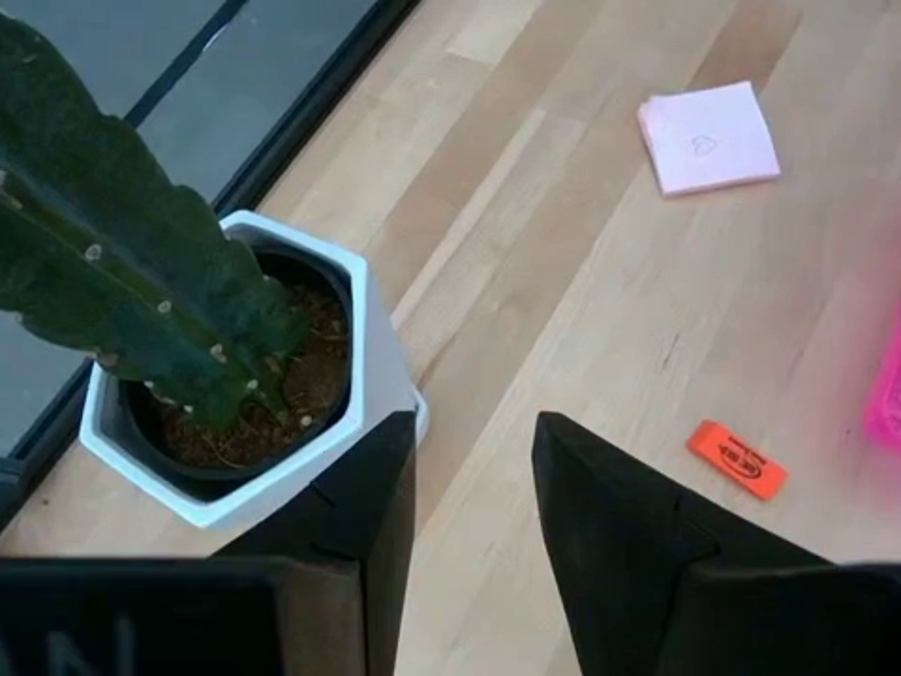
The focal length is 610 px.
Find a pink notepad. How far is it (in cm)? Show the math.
Location: (706, 134)
Opposite edges: (648, 149), (766, 128)
Size in the image = sqrt((766 - 648)^2 + (149 - 128)^2) = 120 px
True size: about 7.9 cm
Distance = focal length * true size / size in the image = 610 * 7.9 / 120 = 40.2 cm
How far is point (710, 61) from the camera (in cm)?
45.3
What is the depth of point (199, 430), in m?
0.265
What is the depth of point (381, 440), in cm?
9.4
